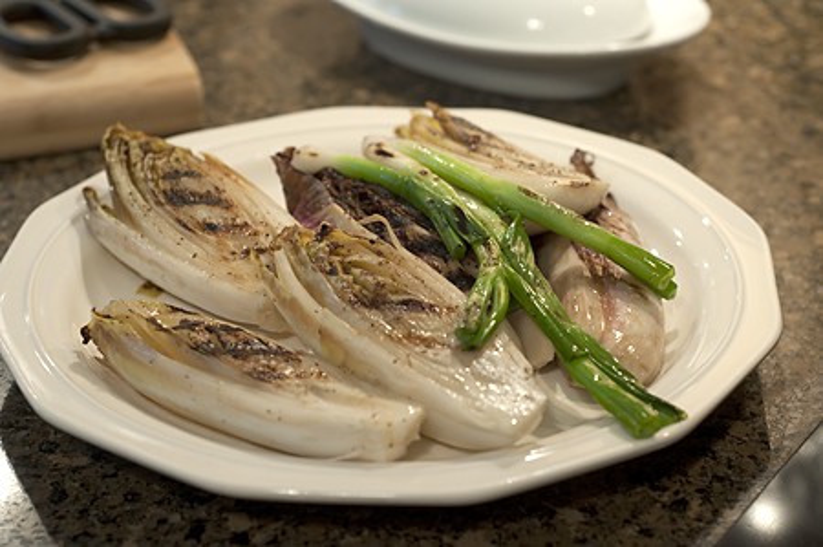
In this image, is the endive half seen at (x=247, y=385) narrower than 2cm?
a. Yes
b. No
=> b. No
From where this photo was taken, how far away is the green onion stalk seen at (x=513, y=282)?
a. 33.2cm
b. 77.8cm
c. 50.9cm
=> b. 77.8cm
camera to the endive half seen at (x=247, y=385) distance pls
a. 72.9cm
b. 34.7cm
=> a. 72.9cm
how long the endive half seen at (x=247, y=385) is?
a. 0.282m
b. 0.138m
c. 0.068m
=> b. 0.138m
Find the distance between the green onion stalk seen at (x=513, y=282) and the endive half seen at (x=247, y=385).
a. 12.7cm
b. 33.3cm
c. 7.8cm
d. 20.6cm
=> a. 12.7cm
